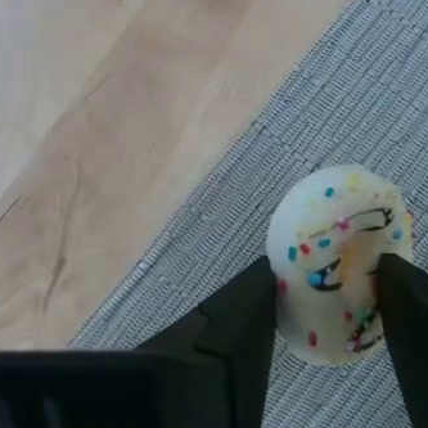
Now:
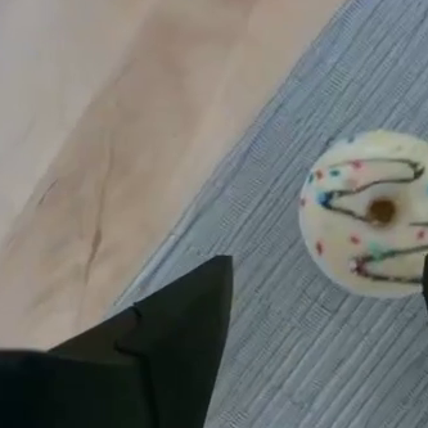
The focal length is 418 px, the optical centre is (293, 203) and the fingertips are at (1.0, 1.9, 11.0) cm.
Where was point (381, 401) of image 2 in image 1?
out of view
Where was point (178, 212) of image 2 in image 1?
[148, 239]
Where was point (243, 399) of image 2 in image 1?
out of view
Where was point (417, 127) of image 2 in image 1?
[408, 156]
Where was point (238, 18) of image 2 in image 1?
[222, 35]
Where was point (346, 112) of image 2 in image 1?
[333, 137]
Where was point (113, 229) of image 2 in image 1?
[77, 255]
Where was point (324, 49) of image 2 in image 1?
[312, 69]
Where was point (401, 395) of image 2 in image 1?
out of view
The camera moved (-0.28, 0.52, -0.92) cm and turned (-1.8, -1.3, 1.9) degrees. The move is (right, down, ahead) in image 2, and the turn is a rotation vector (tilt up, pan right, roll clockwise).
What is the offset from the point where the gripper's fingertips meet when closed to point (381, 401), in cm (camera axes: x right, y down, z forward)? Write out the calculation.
In image 1: out of view, so can't triangulate
Estimated depth ≈ 13.1 cm
Right of the camera = (x − centre x) × depth / focal length = (381 − 293) × 13.1 / 418 = 2.8 cm
Down from the camera = (y − centre y) × depth / focal length = (401 − 203) × 13.1 / 418 = 6.2 cm
Offset = (right, down, depth) − fingertips = (2.8, 6.2, 13.1) − (1.0, 1.9, 11.0) = (1.8, 4.3, 2.1) cm
Would closing now pinch that exact spot? no
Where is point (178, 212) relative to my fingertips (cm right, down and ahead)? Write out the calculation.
In image 1: (148, 239)
Lens distortion: small
Corrected for the turn = (148, 239) rotated by (1.8, 1.3, -1.9) degrees = (160, 230)
Parallax in x = 160 − 178 = -18 px
Pixels from centre = 160 − 293 = -133 px
Depth = (focal length × move right − pixels from centre × move ahead) / parallax = (418 × (-0.28) − (-133) × (-0.92)) / (-18) = (-117.04 − 122.36) / (-18) = -239.4 / (-18) = 13.3 cm
Right of the camera = (x − centre x) × depth / focal length = (178 − 293) × 13.3 / 418 = -3.7 cm
Down from the camera = (y − centre y) × depth / focal length = (212 − 203) × 13.3 / 418 = 0.3 cm
Offset = (right, down, depth) − fingertips = (-3.7, 0.3, 13.3) − (1.0, 1.9, 11.0) = (-4.7, -1.6, 2.3) cm
Would closing now pinch that exact spot? no
